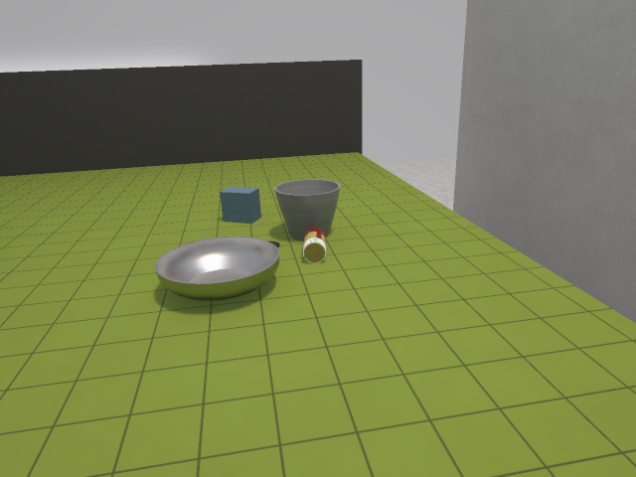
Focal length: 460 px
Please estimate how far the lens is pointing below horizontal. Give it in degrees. 20
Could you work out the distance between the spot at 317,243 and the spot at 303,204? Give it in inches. 2.6
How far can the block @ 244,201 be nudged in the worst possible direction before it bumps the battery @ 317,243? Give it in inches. 5.1
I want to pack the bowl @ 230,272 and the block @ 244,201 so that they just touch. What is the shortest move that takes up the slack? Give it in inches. 5.6
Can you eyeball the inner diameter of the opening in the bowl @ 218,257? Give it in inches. 4.6
